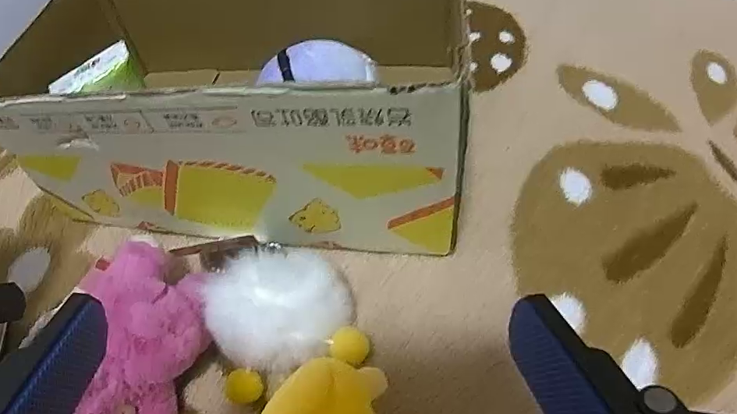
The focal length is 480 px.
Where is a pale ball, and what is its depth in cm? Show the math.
Position in the image: (319, 64)
Edges: (266, 63), (372, 61)
Span in pixels = √((372 - 266)² + (63 - 61)²) = 106 px
Real span ≈ 6.1 cm
Distance = focal length × real span / span in pixels = 480 × 6.1 / 106 = 27.6 cm
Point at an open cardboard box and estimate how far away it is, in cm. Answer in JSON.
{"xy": [249, 150], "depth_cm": 18.9}
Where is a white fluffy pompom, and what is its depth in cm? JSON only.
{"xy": [280, 306], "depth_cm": 18.6}
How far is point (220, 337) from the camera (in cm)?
19.0
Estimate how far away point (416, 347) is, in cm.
19.8
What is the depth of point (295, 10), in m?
0.298
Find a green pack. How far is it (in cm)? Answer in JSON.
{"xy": [100, 72], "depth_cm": 25.0}
